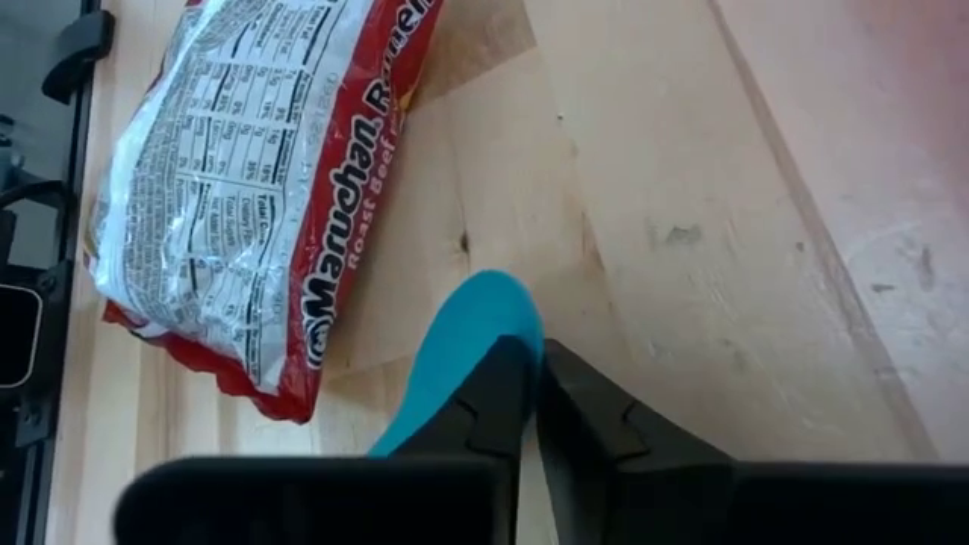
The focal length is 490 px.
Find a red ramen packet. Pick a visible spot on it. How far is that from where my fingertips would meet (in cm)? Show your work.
Where the fingertips would meet: pixel (531, 359), depth ≈ 10.9 cm
Red ramen packet: pixel (244, 183), depth ≈ 12.2 cm
Ahead = object depth − fingertip depth = 12.2 − 10.9 = 1.3 cm
Right of the fingertips ≈ -7.0 cm
Down from the fingertips ≈ -4.1 cm
Straight-line distance = √(ahead² + right² + down²) = √(1.3² + (-7.0)² + (-4.1)²) = 8.2 cm
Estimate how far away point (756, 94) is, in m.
0.107
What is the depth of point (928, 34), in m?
0.095
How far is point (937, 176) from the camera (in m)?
0.089
